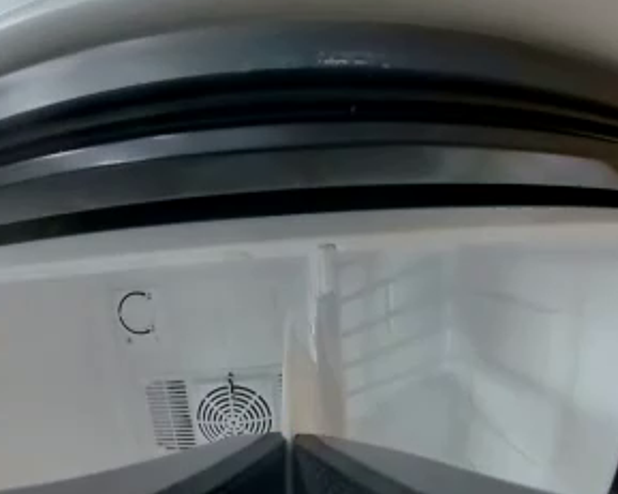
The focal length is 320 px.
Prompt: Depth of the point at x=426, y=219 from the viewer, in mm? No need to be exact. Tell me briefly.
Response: Somewhere near 116 millimetres.

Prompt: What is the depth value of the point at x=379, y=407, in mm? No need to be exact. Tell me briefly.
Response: It's 326 millimetres away.

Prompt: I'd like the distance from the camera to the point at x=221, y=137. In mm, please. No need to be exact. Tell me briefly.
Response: Somewhere near 68 millimetres.

